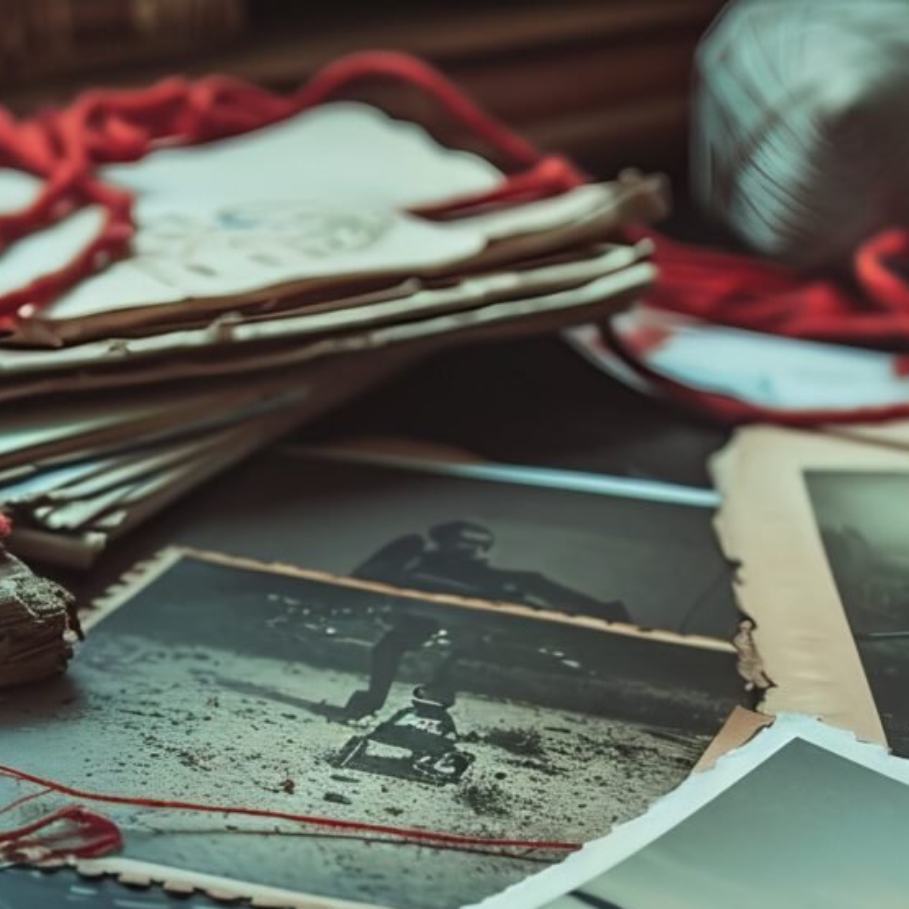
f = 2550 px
Is it the red thread loop @ (46, 849) or the black and white photograph @ (479, 534) that's farther from the camera?
Answer:
The black and white photograph.
